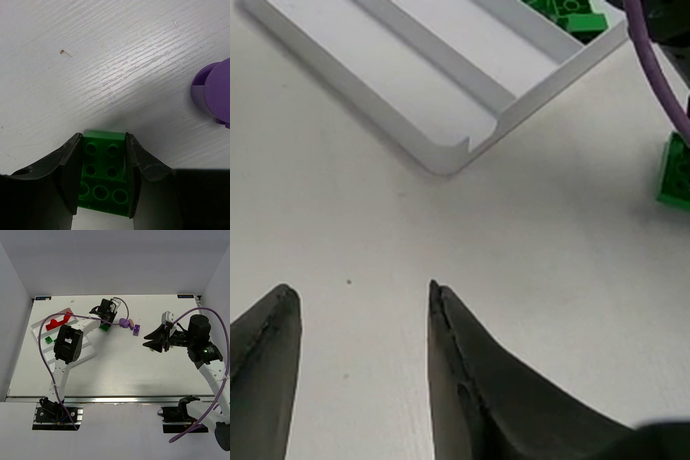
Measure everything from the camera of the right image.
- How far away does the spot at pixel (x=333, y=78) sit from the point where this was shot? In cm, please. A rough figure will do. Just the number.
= 56
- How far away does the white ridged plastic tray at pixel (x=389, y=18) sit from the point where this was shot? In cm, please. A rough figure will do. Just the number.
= 59
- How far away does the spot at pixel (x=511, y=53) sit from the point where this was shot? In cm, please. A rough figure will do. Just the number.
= 59
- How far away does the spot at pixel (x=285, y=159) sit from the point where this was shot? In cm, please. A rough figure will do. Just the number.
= 52
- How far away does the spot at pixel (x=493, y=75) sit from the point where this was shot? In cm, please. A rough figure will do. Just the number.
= 58
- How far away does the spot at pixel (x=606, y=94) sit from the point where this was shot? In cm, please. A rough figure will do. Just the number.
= 59
